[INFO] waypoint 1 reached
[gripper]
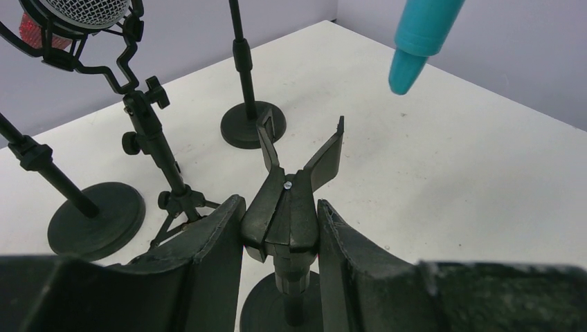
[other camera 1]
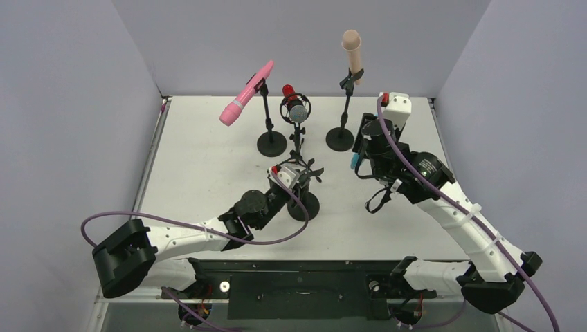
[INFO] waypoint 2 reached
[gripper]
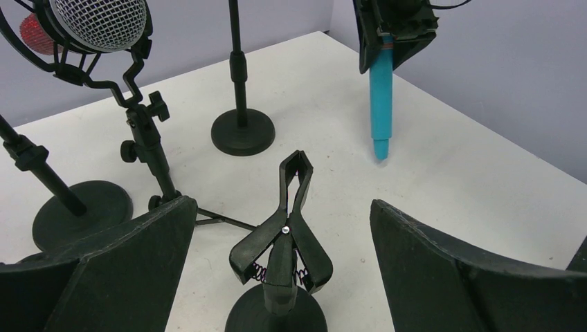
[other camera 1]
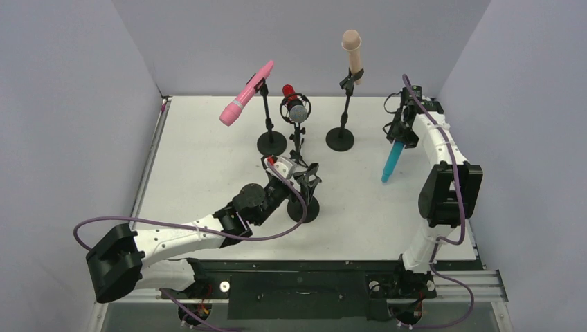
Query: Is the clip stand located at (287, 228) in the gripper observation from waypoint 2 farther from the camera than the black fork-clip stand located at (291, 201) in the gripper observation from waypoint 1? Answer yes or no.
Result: yes
